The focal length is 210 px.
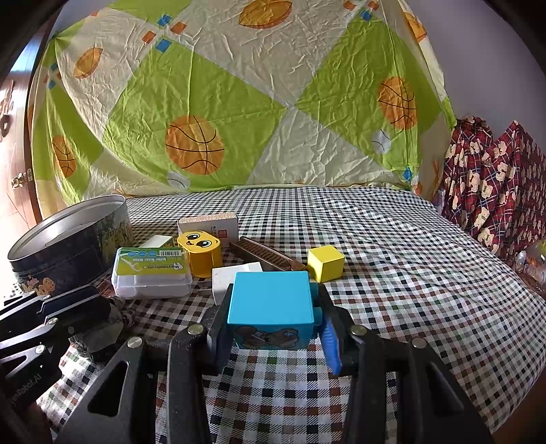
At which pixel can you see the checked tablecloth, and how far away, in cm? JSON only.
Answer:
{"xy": [410, 273], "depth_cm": 20.1}

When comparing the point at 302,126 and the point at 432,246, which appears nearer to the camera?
the point at 432,246

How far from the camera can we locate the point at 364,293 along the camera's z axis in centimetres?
18.4

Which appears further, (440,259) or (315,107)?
(315,107)

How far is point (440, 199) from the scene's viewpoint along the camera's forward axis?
525mm

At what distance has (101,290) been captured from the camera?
155 millimetres

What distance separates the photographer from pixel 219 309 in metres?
0.092

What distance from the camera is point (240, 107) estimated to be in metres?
0.422

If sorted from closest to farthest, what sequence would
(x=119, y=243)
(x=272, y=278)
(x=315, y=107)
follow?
(x=272, y=278) < (x=119, y=243) < (x=315, y=107)

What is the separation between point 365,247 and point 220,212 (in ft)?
0.877

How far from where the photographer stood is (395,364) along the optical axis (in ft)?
0.200

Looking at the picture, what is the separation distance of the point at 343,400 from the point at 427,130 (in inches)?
27.65

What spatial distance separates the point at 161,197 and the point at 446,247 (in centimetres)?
63.7

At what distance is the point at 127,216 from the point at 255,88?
1.273 feet

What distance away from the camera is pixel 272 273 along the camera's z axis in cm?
10.6

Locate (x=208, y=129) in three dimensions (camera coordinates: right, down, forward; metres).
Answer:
(-0.161, -0.252, 0.440)

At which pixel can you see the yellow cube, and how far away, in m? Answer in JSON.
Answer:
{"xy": [326, 263], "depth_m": 0.195}

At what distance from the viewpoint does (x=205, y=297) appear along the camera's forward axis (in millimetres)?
184

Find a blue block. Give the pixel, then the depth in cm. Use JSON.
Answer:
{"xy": [271, 302], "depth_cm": 9.2}

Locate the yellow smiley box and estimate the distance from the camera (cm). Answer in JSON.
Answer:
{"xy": [201, 251], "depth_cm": 20.1}

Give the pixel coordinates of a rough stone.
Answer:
[102,333]

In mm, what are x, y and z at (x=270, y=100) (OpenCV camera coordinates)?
(-13, -316, 419)
